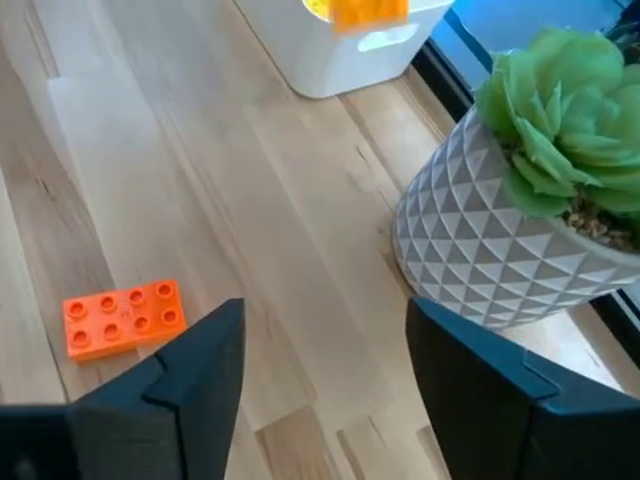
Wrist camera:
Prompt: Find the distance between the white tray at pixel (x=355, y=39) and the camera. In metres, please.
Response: Around 0.324 metres

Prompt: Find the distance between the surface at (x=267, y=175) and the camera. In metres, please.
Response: Around 0.330 metres

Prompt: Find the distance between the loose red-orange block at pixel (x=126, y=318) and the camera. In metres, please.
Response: Around 0.236 metres

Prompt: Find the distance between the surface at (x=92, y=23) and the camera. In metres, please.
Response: Around 0.352 metres

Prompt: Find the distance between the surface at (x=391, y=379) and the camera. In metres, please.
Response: Around 0.285 metres

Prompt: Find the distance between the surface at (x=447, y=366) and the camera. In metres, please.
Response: Around 0.085 metres

